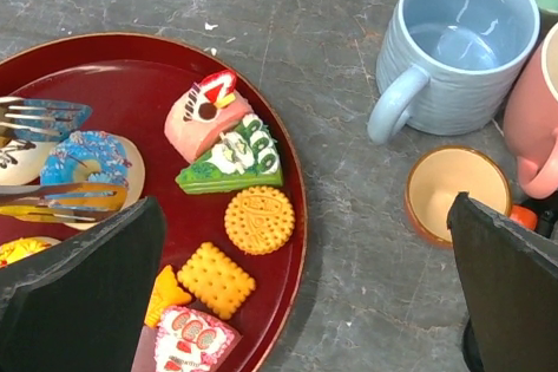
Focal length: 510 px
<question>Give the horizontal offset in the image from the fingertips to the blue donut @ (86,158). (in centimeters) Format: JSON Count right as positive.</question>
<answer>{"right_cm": -15.2}</answer>
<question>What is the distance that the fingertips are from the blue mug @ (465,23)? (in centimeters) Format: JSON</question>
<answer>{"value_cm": 28.2}</answer>
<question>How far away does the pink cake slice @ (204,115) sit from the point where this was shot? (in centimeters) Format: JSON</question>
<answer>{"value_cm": 33.6}</answer>
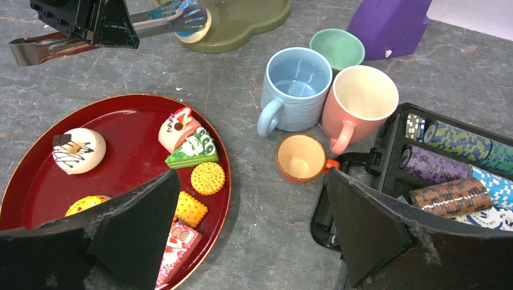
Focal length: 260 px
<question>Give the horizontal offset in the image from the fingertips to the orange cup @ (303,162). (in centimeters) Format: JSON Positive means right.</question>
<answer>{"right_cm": 6.6}</answer>
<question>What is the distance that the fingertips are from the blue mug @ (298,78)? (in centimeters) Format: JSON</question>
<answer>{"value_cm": 29.0}</answer>
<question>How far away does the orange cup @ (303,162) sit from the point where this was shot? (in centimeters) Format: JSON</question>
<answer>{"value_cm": 34.7}</answer>
